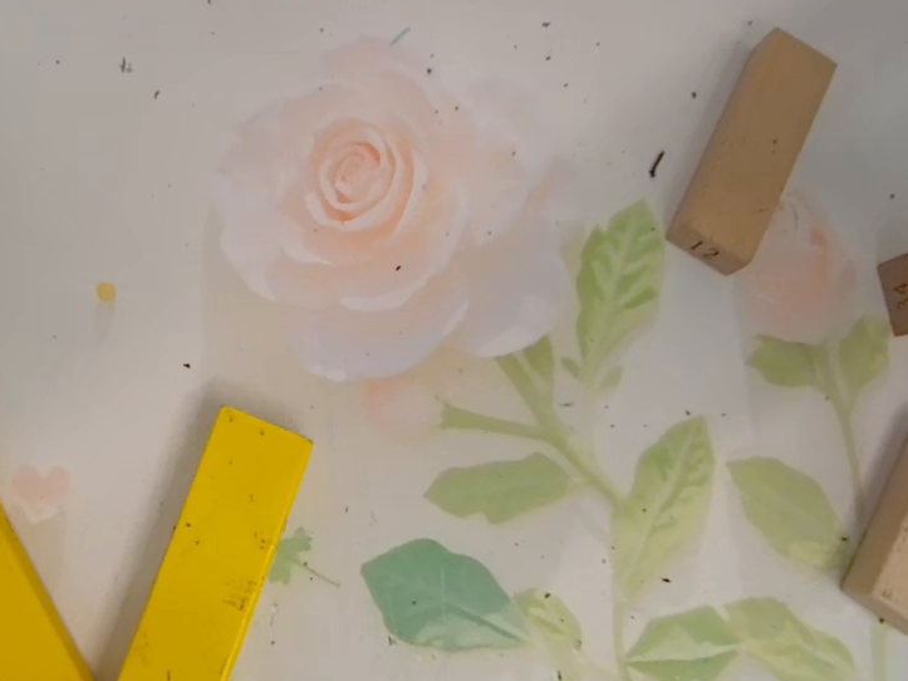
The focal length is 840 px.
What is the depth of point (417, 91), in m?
0.285
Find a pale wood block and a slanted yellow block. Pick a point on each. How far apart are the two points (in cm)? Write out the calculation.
Pale wood block: pixel (781, 89), depth ≈ 28.4 cm
Slanted yellow block: pixel (20, 671), depth ≈ 23.4 cm
Difference across the image ≈ 29.2 cm
Depth difference = 28.4 - 23.4 = 5.0 cm
Total distance = √(difference across the image² + depth difference²) = √(29.2² + 5.0²) = 29.6 cm
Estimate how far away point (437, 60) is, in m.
0.287
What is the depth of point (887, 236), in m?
0.295
